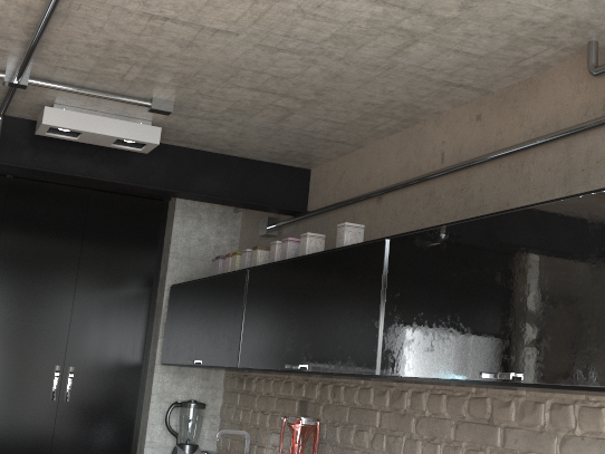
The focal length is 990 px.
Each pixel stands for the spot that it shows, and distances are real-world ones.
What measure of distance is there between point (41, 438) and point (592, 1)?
388 cm

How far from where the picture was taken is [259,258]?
4318 mm

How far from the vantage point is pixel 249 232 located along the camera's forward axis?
5.48 m

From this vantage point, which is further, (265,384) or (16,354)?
(16,354)

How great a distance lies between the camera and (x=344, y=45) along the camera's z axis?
2947 millimetres

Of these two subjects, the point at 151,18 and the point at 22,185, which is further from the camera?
the point at 22,185

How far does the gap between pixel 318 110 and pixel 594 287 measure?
72.0 inches

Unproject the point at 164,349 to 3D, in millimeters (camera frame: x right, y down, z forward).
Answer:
(-718, 636, 5277)

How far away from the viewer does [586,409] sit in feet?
8.59

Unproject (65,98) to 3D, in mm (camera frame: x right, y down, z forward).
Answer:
(-928, -504, 3879)

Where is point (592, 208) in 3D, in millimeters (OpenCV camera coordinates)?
(618, -40, 2088)

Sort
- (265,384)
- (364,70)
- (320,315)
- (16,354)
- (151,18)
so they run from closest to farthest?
(151,18) → (364,70) → (320,315) → (265,384) → (16,354)

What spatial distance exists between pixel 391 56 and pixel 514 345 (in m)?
1.09

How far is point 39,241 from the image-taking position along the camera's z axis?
5.37 meters

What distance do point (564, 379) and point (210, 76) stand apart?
177cm

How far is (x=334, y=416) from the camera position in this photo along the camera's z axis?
13.4 feet

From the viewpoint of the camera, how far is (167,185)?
4471 millimetres

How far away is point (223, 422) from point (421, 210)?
2256 millimetres

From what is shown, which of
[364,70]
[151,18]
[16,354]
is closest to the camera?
[151,18]

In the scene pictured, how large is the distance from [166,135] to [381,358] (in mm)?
1809

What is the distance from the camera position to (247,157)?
15.2 ft

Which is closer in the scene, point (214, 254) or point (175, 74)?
point (175, 74)

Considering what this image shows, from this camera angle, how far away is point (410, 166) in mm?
3765
